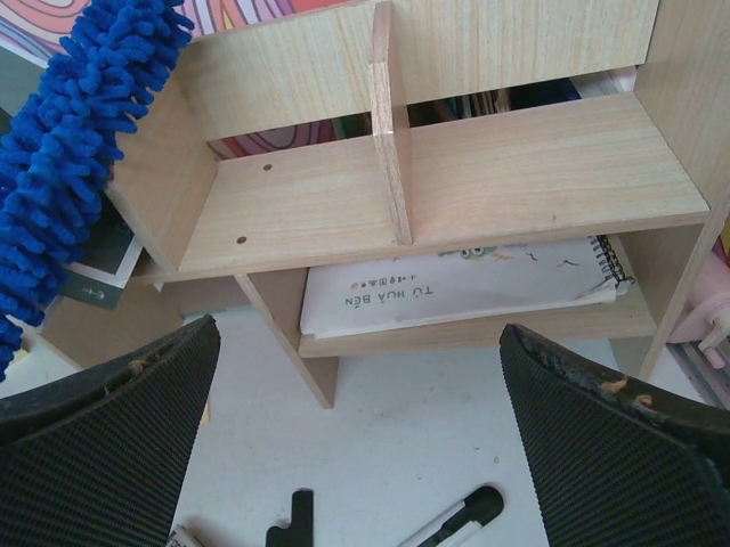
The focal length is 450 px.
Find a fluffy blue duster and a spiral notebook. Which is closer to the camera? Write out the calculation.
Fluffy blue duster: pixel (126, 45), depth ≈ 26.9 cm
Spiral notebook: pixel (470, 284), depth ≈ 41.2 cm
Comparison: 26.9 < 41.2
Closer to the camera: fluffy blue duster
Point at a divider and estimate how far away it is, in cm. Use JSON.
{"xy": [389, 105], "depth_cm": 25.0}
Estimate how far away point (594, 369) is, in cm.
10.1
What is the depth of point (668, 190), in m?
0.29
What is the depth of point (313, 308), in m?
0.44
